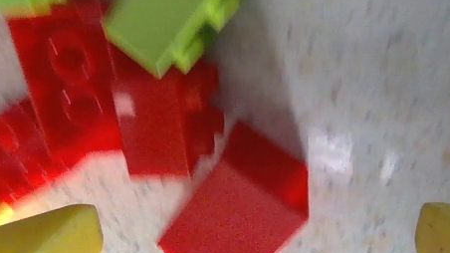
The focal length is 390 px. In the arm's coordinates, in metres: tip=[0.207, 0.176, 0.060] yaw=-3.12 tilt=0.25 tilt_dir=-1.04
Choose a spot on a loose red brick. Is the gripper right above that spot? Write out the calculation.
Loose red brick: at (237, 219)
Spot straight below the gripper: (267, 178)
Gap right in the picture: about -0.008 m
Gap up in the picture: about -0.012 m
Picture right, in the arm's axes = (cos(yaw), sin(yaw)) = (cos(-3.12), sin(-3.12)) = (-1.000, -0.022)
Picture up, in the arm's axes = (-sin(yaw), cos(yaw)) = (0.022, -1.000)
Move = gap right * picture right + gap up * picture up = -0.008 * (-1.000, -0.022) + (-0.012) * (0.022, -1.000) = (0.008, 0.012) m
Target = tip + move = (0.207, 0.176) + (0.008, 0.012) = (0.215, 0.188) m
Length of the move = sqrt(0.008^2 + 0.012^2) = 0.014 m
Lined up (within 0.02 m)? 0.014 < 0.02, so yes
